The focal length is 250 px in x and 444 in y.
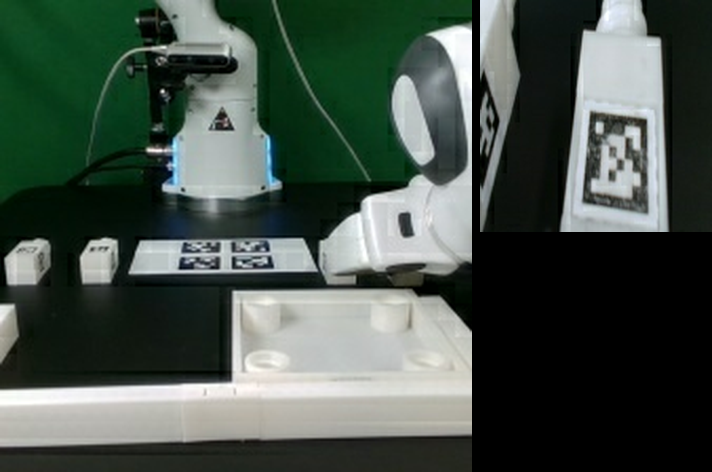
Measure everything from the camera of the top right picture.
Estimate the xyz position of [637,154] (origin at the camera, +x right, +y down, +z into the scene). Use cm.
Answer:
(1.3, 0.7, 8.0)

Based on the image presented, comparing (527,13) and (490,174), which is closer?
(490,174)

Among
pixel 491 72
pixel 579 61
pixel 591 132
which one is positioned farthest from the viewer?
pixel 579 61

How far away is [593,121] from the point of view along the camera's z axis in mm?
84

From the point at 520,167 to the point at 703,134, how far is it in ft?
0.28

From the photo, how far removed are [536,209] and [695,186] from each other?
0.07m

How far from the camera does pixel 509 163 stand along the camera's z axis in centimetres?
11.4

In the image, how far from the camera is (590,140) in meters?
0.08

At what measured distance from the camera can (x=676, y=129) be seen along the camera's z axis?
119 millimetres

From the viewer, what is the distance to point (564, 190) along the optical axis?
10.9 centimetres

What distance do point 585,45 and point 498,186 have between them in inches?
2.05

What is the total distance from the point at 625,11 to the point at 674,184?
4.7cm

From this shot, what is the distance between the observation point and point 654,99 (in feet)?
0.29

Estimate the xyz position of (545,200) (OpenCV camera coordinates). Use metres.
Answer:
(-0.021, 0.020, 0.107)

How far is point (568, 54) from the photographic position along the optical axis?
13.7 cm

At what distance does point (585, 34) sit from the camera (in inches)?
3.87

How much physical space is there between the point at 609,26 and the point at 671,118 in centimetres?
4.1

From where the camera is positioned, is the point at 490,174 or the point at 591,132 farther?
the point at 490,174

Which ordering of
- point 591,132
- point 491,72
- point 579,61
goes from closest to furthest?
point 591,132
point 491,72
point 579,61

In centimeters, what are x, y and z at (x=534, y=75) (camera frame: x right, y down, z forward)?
(-3.2, -1.2, 13.2)

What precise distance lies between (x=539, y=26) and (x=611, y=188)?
0.09m

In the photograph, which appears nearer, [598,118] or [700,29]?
[598,118]

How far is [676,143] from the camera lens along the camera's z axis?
11.6 centimetres
